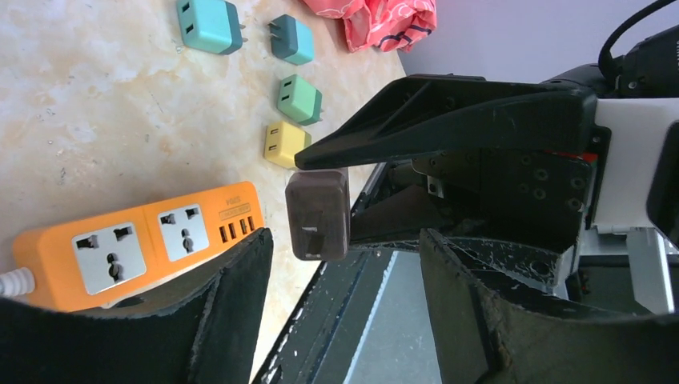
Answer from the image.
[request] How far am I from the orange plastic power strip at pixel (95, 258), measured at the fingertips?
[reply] About 5.7 inches.
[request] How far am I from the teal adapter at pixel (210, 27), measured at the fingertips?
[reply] About 9.4 inches.
